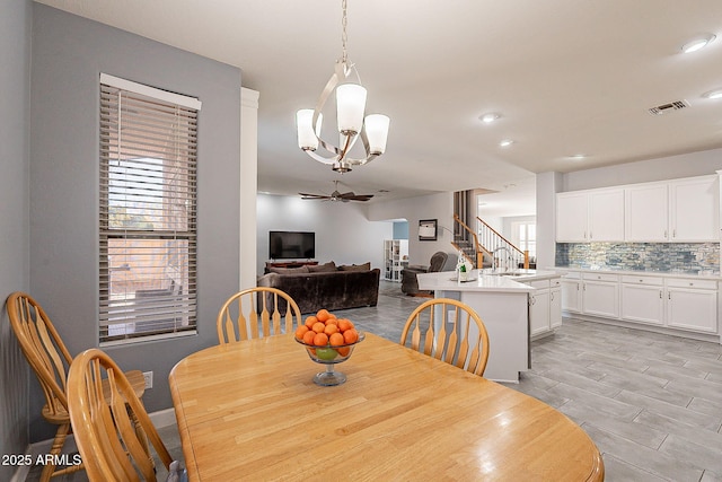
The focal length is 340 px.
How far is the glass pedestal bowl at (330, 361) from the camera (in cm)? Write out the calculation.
Endpoints: (295, 339), (363, 339)
Actual span ≈ 25.4 cm
Apparent span = 363 - 295 = 68 px
Depth = focal length × actual span / apparent span = 340 × 25.4 / 68 = 127.0 cm
